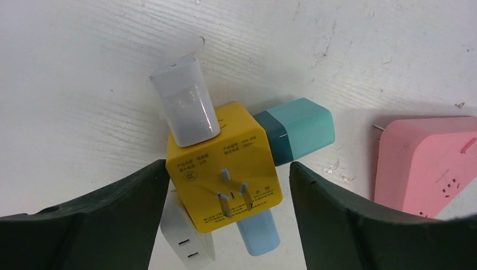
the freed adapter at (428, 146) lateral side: right
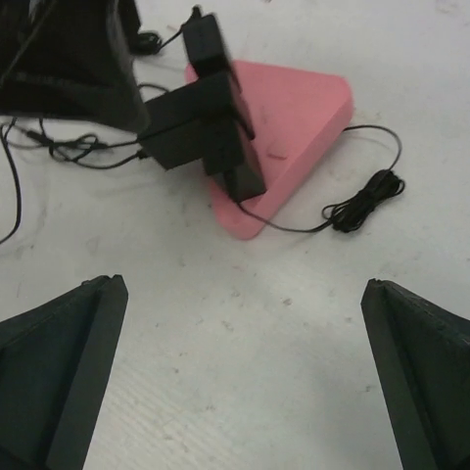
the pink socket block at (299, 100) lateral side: right
